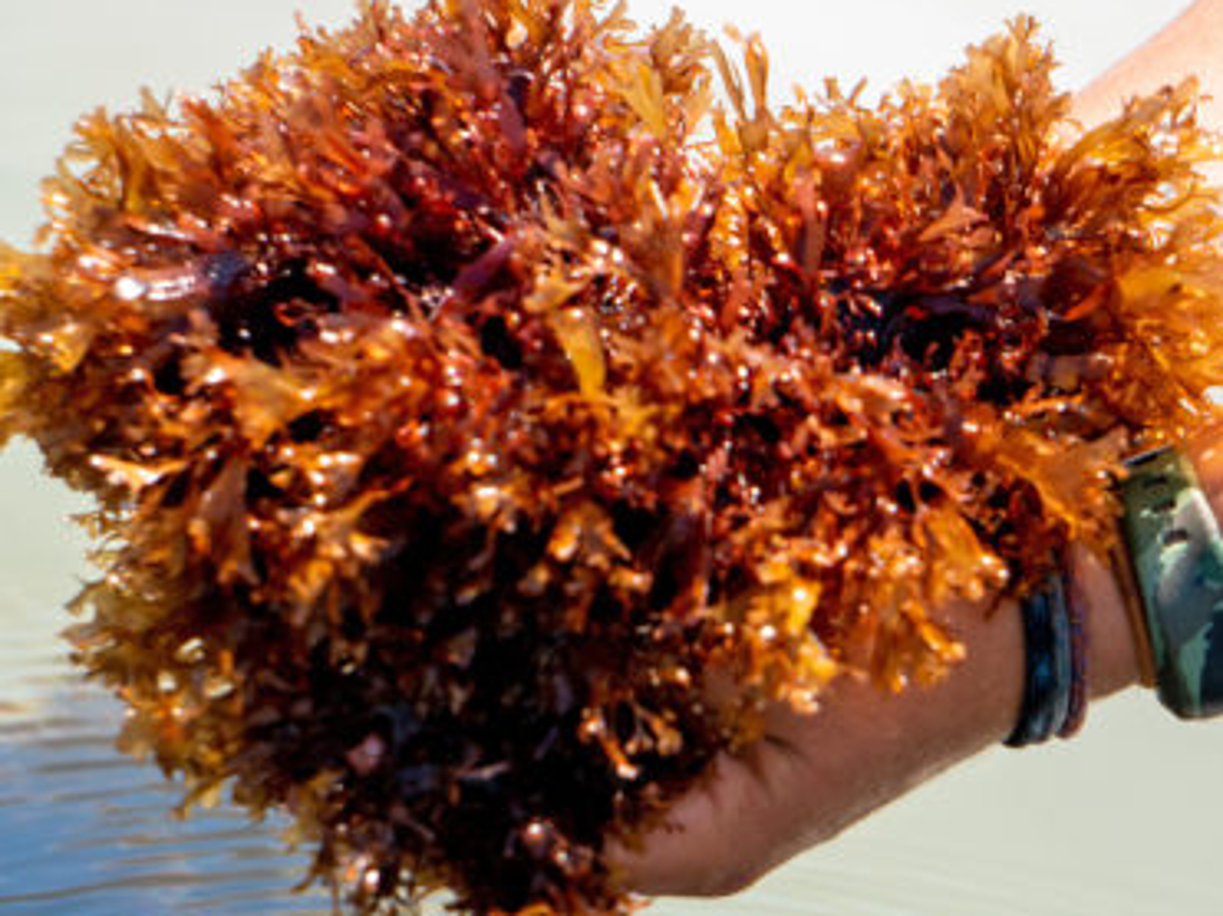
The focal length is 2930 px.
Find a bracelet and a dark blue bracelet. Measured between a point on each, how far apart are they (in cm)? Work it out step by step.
Bracelet: pixel (1188, 591), depth: about 66.0 cm
Dark blue bracelet: pixel (1053, 660), depth: about 65.0 cm
Difference across the image: about 3.5 cm
Depth difference = 66.0 - 65.0 = 1.0 cm
Straight-line distance = sqrt(difference across the image^2 + depth difference^2) = sqrt(3.5^2 + 1.0^2) = 3.6 cm
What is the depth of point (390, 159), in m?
0.60
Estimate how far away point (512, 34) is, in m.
0.63
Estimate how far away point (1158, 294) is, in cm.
61.7
